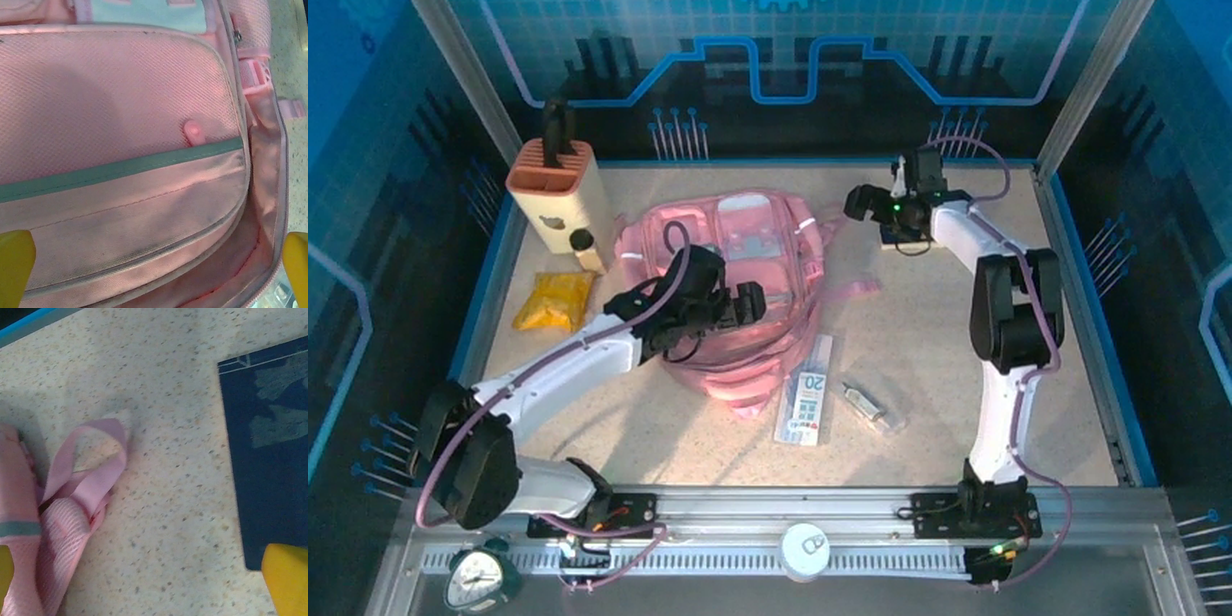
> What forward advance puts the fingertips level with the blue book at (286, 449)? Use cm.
6.3 cm
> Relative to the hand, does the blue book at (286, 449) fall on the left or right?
right
